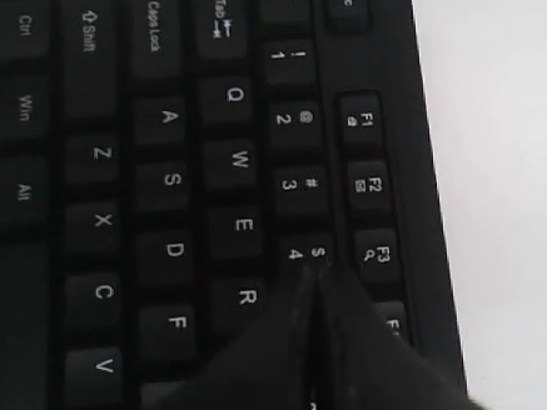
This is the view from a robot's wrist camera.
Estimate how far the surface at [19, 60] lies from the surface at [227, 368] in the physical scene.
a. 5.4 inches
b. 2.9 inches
a

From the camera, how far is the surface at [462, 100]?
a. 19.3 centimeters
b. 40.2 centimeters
a

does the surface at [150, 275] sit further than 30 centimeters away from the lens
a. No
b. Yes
a

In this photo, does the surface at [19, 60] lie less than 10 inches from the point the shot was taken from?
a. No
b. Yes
b

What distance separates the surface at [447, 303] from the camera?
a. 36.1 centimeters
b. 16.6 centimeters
b

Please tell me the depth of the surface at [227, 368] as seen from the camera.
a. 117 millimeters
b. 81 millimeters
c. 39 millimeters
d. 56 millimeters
b

